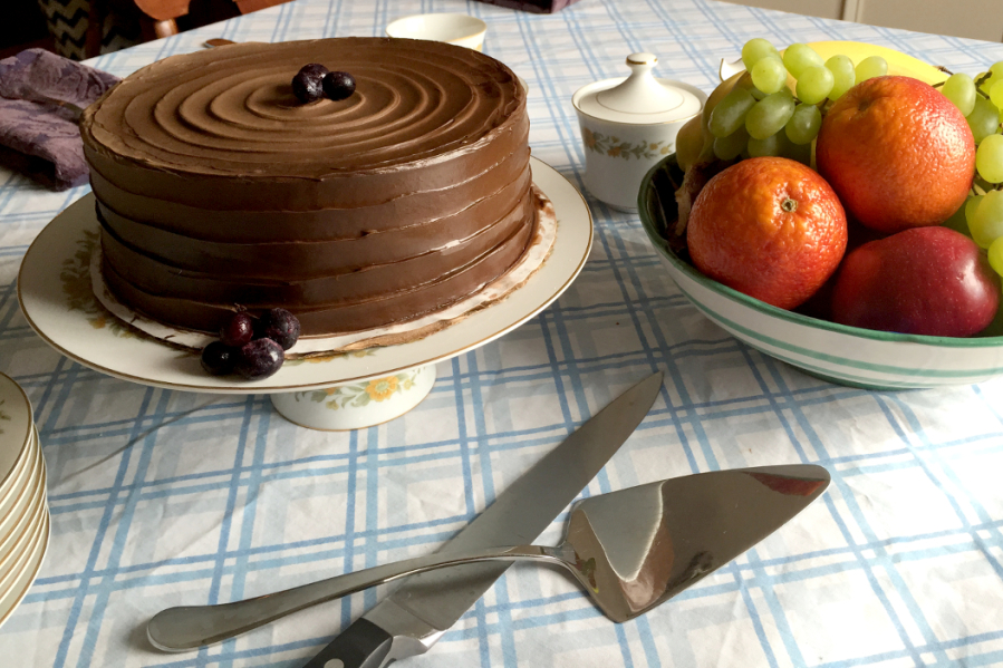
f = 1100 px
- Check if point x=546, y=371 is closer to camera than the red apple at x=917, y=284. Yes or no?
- No.
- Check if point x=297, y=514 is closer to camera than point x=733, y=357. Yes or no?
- Yes.
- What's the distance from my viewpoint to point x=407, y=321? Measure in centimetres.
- Approximately 51.9 cm.
